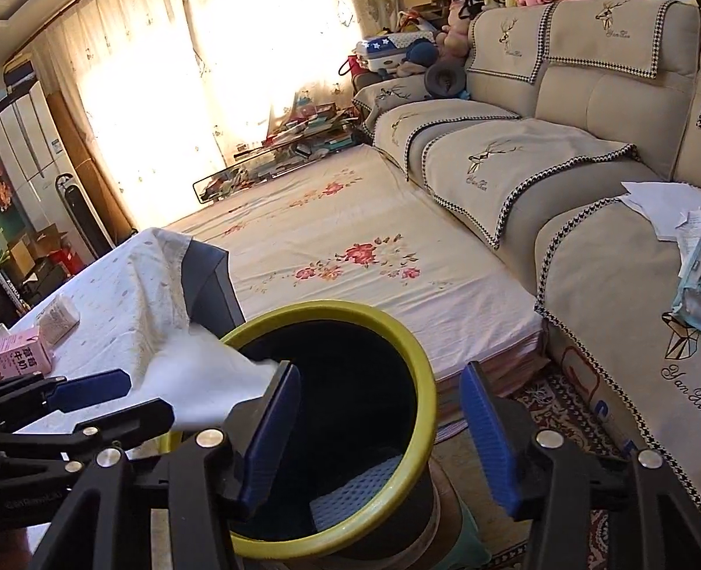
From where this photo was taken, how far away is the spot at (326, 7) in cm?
211.5
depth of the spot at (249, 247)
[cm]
163.0
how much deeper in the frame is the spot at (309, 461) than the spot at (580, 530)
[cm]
37.4
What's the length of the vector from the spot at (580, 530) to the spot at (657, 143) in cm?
118.7
